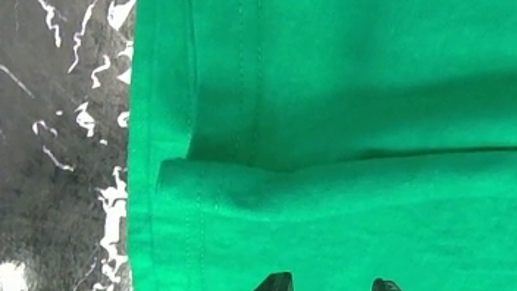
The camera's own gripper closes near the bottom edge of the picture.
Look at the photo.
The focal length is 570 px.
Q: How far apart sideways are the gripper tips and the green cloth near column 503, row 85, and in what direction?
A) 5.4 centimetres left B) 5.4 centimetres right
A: B
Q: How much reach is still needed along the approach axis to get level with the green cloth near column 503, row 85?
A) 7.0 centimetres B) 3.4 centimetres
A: A
